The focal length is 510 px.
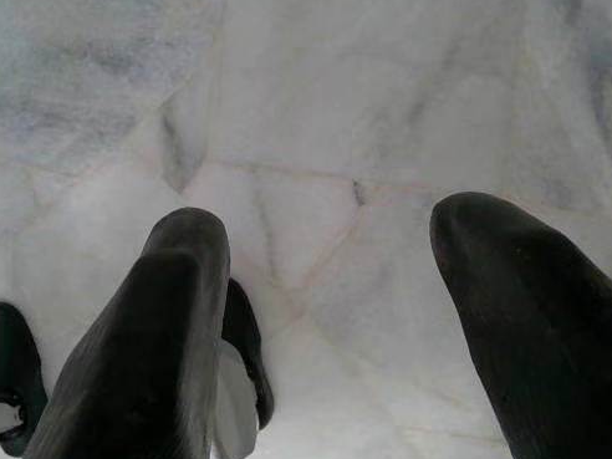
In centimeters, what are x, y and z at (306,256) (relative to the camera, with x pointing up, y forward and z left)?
(-3.6, 65.5, 0.0)

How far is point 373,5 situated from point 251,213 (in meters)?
0.32

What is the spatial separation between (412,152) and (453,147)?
5.4 cm

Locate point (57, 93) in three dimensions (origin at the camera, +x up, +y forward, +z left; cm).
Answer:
(17.7, 62.8, 32.5)

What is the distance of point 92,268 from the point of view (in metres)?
0.64

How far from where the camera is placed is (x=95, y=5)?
626 millimetres

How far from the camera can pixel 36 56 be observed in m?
0.62

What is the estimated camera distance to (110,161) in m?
0.64

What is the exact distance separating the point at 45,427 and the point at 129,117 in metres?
0.63

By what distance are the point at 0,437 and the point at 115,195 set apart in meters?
0.32

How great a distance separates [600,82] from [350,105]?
0.33 metres

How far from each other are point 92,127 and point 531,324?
2.156 feet

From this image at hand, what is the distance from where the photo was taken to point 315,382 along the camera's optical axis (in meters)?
0.66

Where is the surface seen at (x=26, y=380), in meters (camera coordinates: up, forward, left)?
(-0.190, 0.620, 0.353)

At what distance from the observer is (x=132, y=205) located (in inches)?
25.19

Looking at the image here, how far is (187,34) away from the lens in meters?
0.63

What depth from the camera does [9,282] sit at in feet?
2.08

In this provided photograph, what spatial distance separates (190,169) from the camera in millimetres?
642
